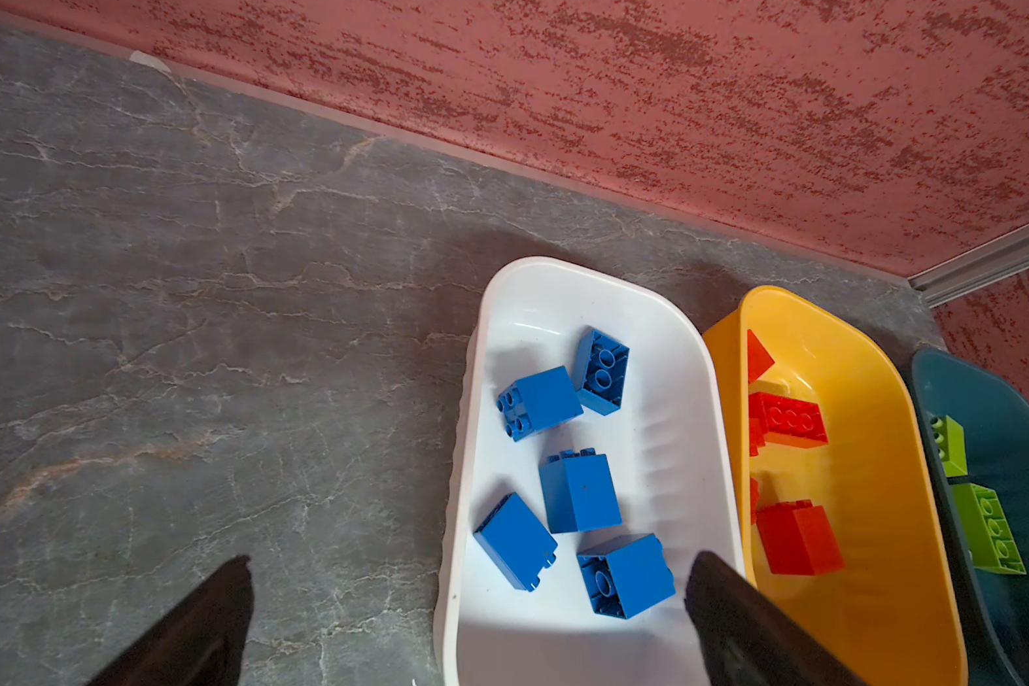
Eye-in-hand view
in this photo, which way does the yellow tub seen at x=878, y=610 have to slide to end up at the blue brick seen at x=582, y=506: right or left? Left.
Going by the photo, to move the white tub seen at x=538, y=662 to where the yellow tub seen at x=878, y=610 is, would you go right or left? Right.
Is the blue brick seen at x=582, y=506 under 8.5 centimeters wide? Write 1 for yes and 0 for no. 1
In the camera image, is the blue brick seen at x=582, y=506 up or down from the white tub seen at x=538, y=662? Up.
